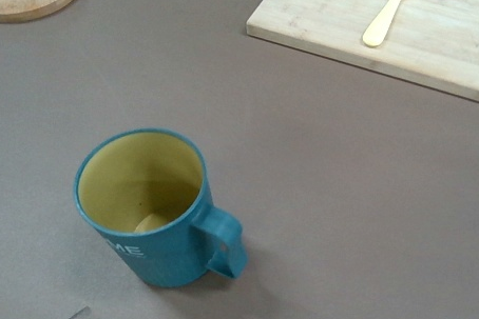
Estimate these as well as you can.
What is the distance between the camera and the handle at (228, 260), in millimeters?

Depth: 279 mm.

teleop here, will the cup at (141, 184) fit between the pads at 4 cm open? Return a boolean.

false

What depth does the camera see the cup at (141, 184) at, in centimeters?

31.6 cm from the camera.

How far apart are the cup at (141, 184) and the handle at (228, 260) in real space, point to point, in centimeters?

Approximately 9.8 cm.

